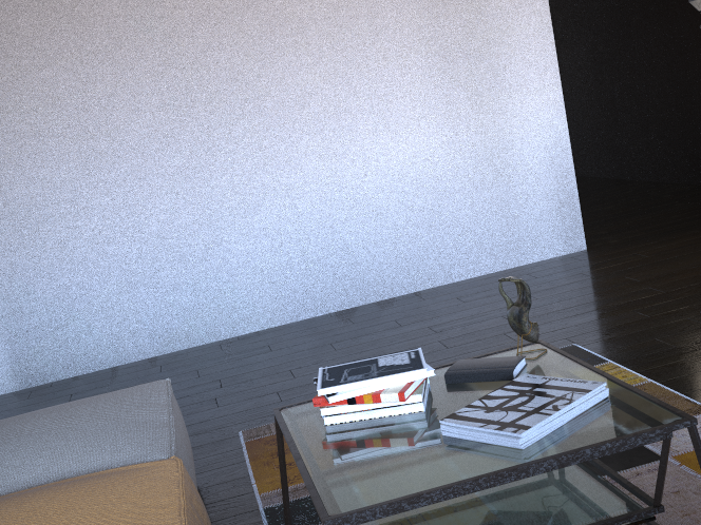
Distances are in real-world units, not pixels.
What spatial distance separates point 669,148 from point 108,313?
15.1ft

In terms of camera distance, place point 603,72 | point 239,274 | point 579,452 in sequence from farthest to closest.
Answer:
point 603,72
point 239,274
point 579,452

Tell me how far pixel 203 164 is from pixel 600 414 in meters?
3.56

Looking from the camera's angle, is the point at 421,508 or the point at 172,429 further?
the point at 172,429

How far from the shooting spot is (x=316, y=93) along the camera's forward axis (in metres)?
5.23

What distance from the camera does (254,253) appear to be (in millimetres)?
5265

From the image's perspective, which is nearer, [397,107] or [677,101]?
[397,107]

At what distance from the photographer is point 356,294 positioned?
213 inches

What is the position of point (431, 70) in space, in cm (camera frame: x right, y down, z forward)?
(45, -108, 534)

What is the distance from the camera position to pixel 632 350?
143 inches

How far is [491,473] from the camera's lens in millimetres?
1765

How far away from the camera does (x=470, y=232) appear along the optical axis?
551cm

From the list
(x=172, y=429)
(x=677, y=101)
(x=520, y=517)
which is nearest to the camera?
(x=520, y=517)

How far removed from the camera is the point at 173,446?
2520 mm

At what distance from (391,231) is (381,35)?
1088 millimetres

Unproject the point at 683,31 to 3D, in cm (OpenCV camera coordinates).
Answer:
(238, -165, 691)

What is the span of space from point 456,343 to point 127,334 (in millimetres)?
1968

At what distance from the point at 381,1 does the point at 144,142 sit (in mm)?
1515

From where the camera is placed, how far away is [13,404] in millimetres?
4805

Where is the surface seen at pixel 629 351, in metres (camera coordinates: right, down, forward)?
(1.07, 0.34, 3.62)

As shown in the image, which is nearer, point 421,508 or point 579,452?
point 579,452

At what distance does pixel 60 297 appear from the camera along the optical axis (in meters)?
5.08

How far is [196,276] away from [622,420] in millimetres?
3606
